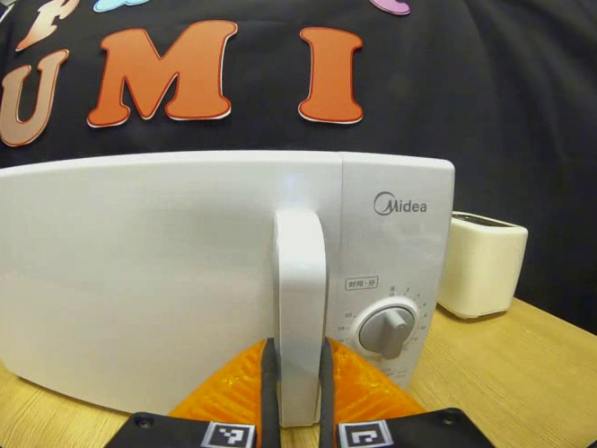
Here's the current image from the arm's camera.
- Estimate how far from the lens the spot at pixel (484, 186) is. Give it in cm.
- 59.3cm.
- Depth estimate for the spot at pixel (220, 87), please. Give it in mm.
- 571mm.
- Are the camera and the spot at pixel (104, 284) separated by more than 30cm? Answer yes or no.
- No.
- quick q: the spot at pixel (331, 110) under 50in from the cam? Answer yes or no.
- Yes.
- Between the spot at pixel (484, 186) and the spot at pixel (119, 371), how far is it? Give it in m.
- 0.762m.
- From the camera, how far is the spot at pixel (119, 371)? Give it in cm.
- 14.5cm.
